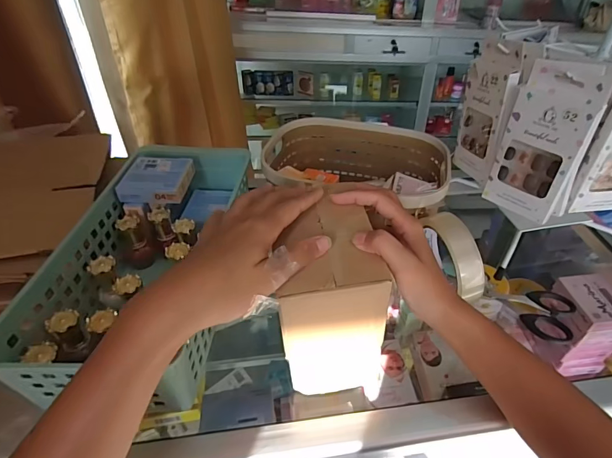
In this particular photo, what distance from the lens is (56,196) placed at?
53.1 centimetres

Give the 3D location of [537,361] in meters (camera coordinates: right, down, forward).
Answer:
(0.182, 0.105, 0.280)

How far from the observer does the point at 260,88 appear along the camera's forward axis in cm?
173.1

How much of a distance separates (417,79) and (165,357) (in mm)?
1903

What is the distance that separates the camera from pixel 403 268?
27.9cm

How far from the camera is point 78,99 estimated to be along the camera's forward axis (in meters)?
0.64

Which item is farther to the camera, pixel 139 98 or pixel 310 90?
pixel 310 90

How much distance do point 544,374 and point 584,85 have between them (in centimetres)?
24.1

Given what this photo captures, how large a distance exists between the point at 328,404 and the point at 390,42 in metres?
1.50

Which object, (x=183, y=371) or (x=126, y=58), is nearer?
(x=183, y=371)

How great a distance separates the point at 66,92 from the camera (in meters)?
0.59

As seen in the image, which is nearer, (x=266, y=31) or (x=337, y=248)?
(x=337, y=248)

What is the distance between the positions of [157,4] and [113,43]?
170 millimetres

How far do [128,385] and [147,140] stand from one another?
0.92 metres

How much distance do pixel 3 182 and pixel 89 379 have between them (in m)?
0.36

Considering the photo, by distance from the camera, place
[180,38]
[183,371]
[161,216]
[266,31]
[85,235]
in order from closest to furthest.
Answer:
[183,371] → [85,235] → [161,216] → [180,38] → [266,31]

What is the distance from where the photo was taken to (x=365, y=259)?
11.28 inches

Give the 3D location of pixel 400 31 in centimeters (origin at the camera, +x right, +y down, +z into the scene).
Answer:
(40.2, -83.2, 156.2)

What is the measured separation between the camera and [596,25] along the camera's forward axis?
152.4 centimetres

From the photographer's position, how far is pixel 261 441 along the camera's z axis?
30.4 centimetres

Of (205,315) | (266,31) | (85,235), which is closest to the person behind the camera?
(205,315)

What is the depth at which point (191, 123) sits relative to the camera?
117.7 centimetres

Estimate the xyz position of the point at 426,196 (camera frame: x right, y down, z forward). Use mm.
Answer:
(125, -33, 380)
